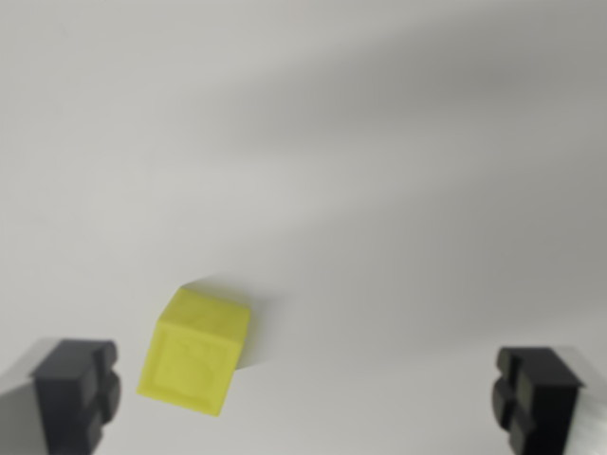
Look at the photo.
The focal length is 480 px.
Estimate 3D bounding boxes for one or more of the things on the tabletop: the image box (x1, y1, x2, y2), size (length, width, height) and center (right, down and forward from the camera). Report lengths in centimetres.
yellow cube: [138, 288, 250, 416]; [5.4, 5.4, 5.7]; [-7.0, 8.0, 32.6] cm

